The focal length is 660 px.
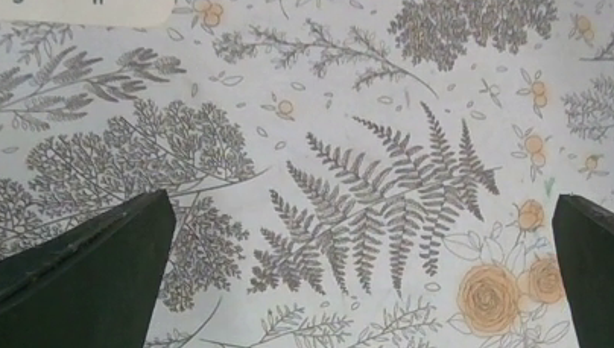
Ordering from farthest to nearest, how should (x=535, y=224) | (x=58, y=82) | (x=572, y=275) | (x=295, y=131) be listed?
1. (x=535, y=224)
2. (x=295, y=131)
3. (x=58, y=82)
4. (x=572, y=275)

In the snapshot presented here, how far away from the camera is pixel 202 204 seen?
34.5cm

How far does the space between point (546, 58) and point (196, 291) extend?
0.838ft

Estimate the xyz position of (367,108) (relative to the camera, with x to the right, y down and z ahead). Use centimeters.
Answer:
(3.5, -3.8, 37.2)

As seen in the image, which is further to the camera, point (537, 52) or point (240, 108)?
point (537, 52)

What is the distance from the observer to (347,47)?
37.4cm

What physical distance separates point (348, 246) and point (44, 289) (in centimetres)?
26.9

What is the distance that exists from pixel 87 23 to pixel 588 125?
11.99 inches

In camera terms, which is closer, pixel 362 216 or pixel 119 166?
pixel 119 166

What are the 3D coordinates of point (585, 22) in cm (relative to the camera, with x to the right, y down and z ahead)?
(18.7, -10.1, 41.5)

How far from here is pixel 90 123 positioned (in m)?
0.338

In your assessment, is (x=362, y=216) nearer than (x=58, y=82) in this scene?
No

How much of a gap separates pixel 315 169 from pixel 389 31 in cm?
9.6

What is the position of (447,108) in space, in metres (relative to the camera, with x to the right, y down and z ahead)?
(0.084, -0.039, 0.384)

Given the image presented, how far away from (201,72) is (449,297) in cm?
18.5

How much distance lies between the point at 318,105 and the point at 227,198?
0.072m

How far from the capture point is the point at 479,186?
38.2 cm

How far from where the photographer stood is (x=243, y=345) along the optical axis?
0.341 meters

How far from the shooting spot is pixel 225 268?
0.344m

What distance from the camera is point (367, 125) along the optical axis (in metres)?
0.371

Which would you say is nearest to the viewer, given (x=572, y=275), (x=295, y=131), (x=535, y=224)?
(x=572, y=275)

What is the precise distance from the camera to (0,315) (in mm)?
87

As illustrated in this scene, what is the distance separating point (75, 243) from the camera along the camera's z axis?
11.4 centimetres
